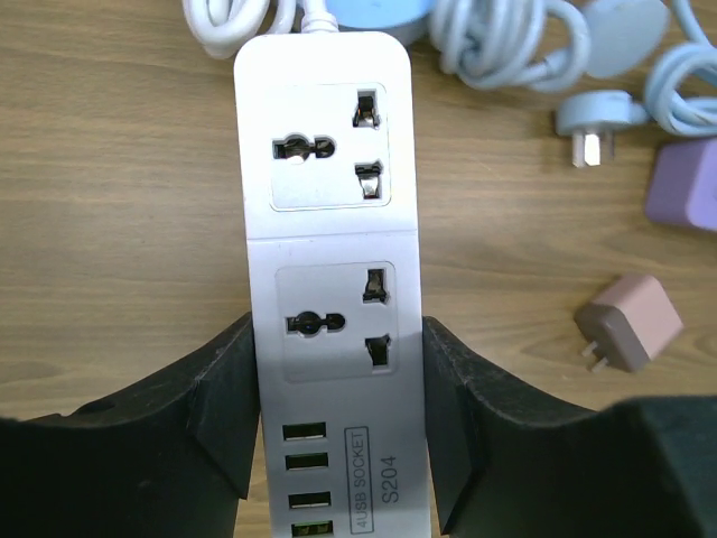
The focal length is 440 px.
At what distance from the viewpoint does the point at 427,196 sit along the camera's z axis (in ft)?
0.795

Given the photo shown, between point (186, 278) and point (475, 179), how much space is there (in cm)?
16.4

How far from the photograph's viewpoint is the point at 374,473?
0.131 meters

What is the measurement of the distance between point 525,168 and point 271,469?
0.693ft

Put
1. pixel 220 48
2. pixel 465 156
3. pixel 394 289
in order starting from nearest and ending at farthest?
1. pixel 394 289
2. pixel 220 48
3. pixel 465 156

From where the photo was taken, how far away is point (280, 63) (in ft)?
0.394

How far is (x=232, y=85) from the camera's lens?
22.0 centimetres

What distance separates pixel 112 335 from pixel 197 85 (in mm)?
130

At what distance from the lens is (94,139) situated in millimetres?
206

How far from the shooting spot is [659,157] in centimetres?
26.7

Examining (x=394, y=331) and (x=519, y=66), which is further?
(x=519, y=66)

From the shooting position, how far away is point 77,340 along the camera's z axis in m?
0.210

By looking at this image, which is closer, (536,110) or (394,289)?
(394,289)

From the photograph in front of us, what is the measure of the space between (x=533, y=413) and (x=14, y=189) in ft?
0.781

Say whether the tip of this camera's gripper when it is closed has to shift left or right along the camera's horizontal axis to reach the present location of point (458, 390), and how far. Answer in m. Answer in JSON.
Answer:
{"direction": "right", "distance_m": 0.025}

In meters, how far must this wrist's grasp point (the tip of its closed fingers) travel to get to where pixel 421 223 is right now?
0.110

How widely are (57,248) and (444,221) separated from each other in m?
0.195

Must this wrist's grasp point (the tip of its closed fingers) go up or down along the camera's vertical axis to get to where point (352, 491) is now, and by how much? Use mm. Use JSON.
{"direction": "down", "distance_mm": 49}

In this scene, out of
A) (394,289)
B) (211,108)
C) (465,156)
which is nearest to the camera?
(394,289)

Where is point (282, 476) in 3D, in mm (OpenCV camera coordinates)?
(-23, 60, 129)

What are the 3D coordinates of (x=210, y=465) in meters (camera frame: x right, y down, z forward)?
(-0.032, 0.040, 0.091)

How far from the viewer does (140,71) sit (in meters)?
0.209

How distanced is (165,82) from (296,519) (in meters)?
0.200

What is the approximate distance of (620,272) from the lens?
10.68 inches

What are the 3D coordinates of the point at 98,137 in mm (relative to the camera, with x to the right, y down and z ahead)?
(-125, -66, 207)

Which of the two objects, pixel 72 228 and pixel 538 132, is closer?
pixel 72 228

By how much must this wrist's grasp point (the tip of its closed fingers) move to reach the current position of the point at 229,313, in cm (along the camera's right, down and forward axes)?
(-6.2, 0.3, 7.5)
